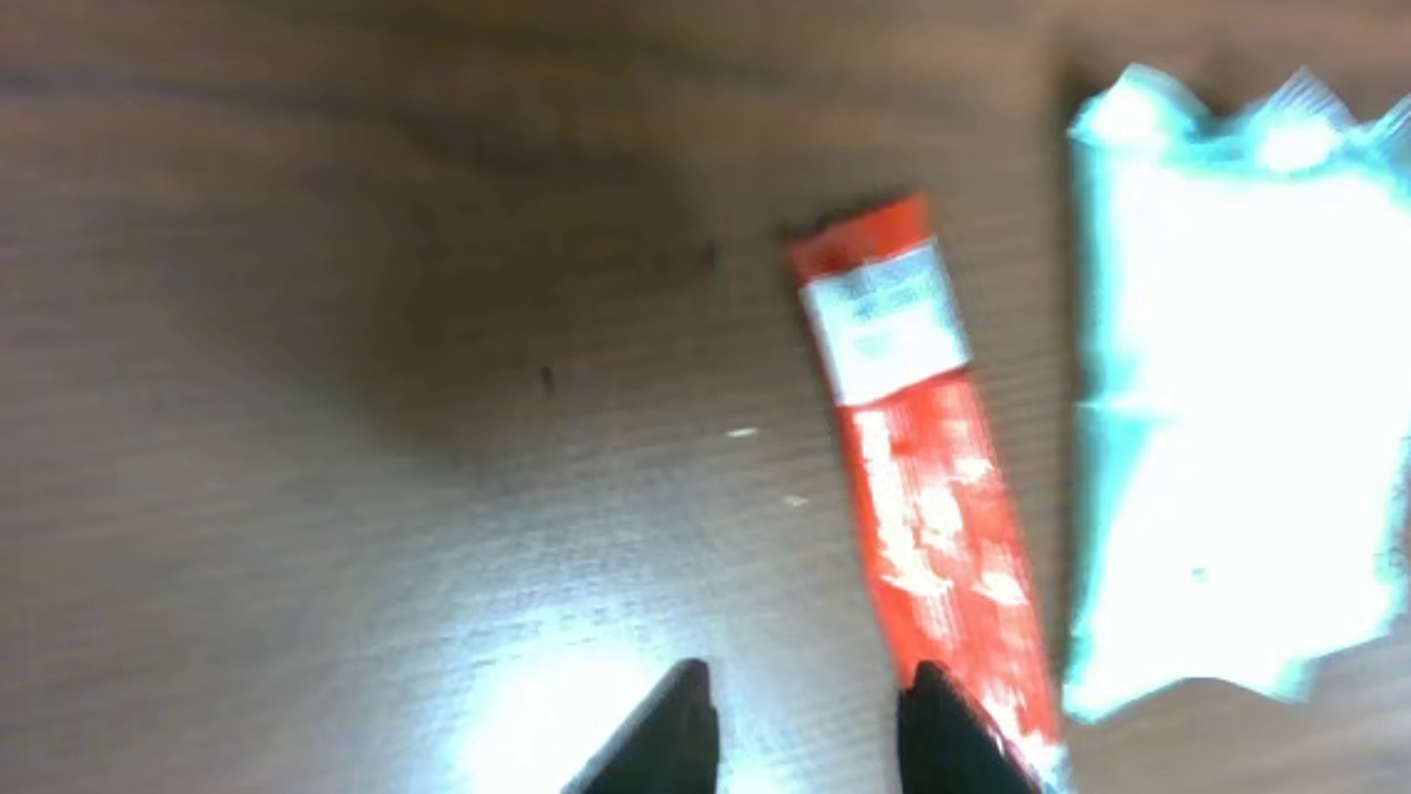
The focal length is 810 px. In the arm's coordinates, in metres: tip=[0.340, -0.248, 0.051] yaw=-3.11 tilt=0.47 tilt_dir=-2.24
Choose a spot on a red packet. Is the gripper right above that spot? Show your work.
Red packet: pixel (938, 527)
Where the gripper would land: (694, 563)
Error right in the image ≈ 0.045 m
Error up in the image ≈ 0.007 m
Image right, in the arm's axes = (cos(yaw), sin(yaw)) = (cos(-3.11), sin(-3.11)) = (-1.000, -0.032)
Image up, in the arm's axes = (-sin(yaw), cos(yaw)) = (0.032, -1.000)
Move = error right × image right + error up × image up = 0.045 × (-1.000, -0.032) + 0.007 × (0.032, -1.000) = (-0.045, -0.008) m
Goal = tip + move = (0.340, -0.248) + (-0.045, -0.008) = (0.295, -0.256) m
Distance to move = √((-0.045)² + (-0.008)²) = 0.046 m
Lined up (within 0.02 m)? 0.046 ≥ 0.02, so no
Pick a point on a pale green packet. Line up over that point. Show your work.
Pale green packet: pixel (1275, 217)
Where the gripper would land: (694, 563)
Error right in the image ≈ 0.103 m
Error up in the image ≈ 0.066 m
Image right, in the arm's axes = (cos(yaw), sin(yaw)) = (cos(-3.11), sin(-3.11)) = (-1.000, -0.032)
Image up, in the arm's axes = (-sin(yaw), cos(yaw)) = (0.032, -1.000)
Move = error right × image right + error up × image up = 0.103 × (-1.000, -0.032) + 0.066 × (0.032, -1.000) = (-0.101, -0.069) m
Goal = tip + move = (0.340, -0.248) + (-0.101, -0.069) = (0.239, -0.317) m
Distance to move = √((-0.101)² + (-0.069)²) = 0.122 m
Lined up already (within 0.02 m)? 0.122 ≥ 0.02, so no
